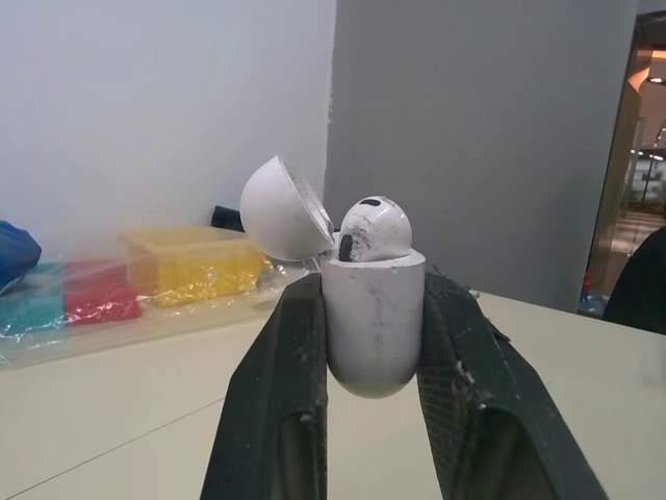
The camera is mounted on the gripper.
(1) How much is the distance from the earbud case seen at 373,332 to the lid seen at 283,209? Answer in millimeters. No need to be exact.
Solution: 30
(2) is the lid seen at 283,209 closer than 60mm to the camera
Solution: no
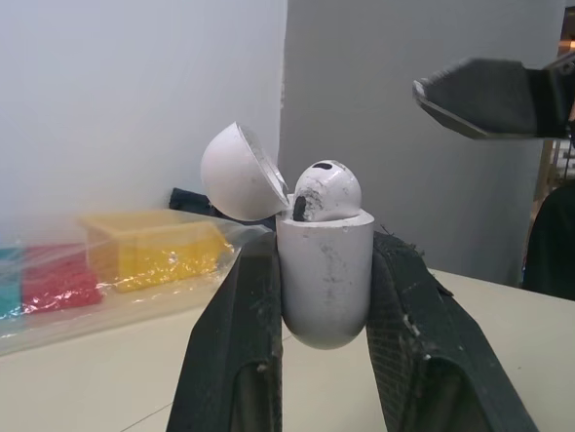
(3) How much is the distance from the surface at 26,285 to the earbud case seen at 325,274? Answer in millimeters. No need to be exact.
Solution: 421
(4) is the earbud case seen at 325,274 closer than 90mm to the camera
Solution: yes
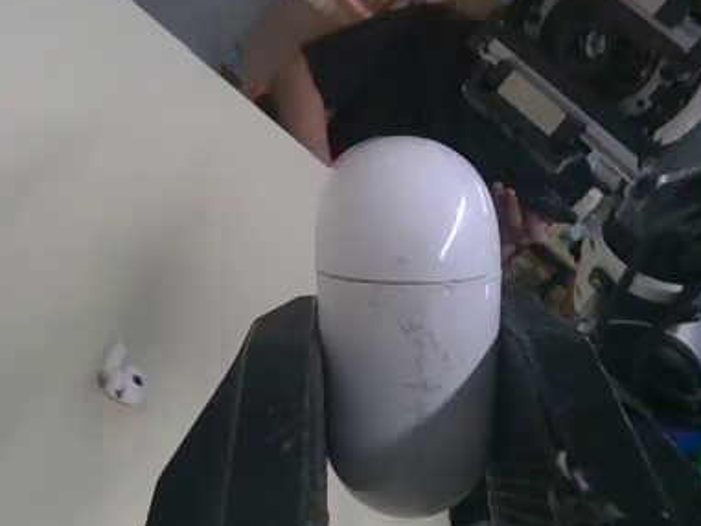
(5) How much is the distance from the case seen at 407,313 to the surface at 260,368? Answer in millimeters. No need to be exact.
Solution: 16
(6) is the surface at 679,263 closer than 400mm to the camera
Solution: yes
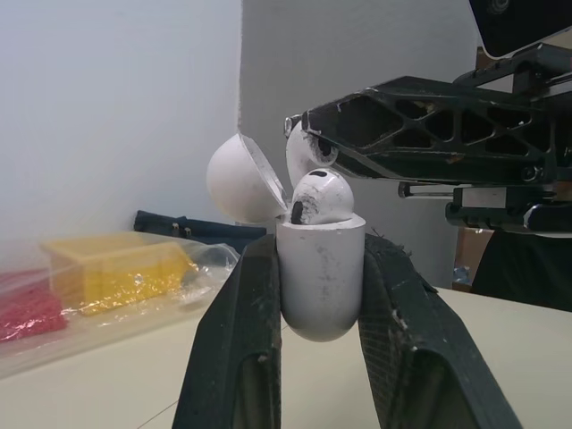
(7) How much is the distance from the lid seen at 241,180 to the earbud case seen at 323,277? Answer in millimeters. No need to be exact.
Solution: 30
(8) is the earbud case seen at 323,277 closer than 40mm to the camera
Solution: no
